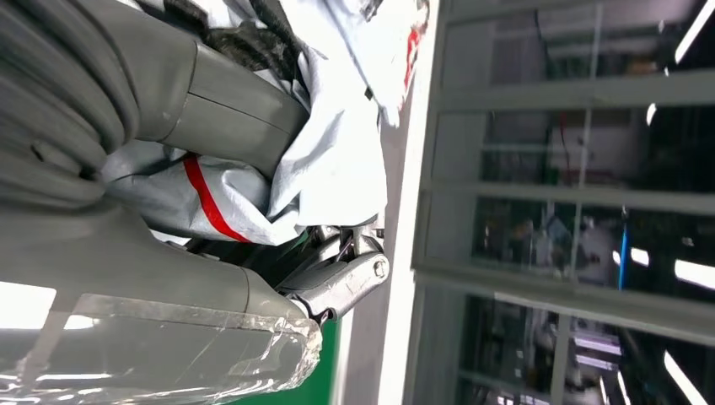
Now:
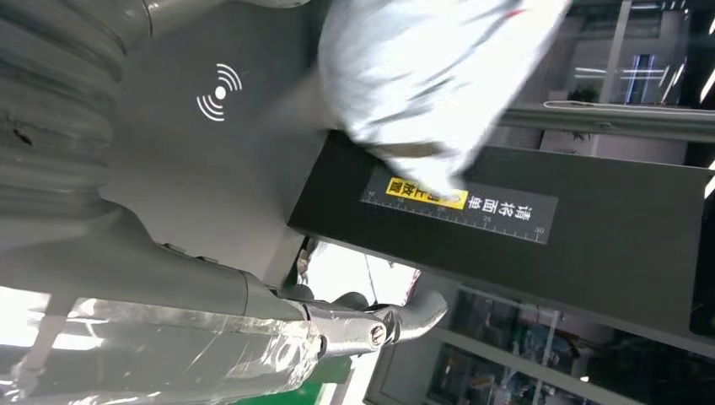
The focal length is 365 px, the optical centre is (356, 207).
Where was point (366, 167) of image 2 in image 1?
out of view
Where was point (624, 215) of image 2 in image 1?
out of view
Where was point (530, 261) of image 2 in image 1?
out of view
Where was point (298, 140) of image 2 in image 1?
out of view
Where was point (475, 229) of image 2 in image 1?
out of view
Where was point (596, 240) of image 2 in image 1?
out of view
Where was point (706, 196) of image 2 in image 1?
out of view
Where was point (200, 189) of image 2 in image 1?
out of view
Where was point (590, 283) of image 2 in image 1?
out of view
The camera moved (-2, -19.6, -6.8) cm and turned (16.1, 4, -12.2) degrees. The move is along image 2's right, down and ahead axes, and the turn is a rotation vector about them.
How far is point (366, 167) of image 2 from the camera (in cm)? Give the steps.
Same point in image 1: out of view, so can't triangulate
Depth ≈ 45.5 cm
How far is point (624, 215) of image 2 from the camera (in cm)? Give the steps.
Same point in image 1: out of view, so can't triangulate
Depth ≈ 31.6 cm
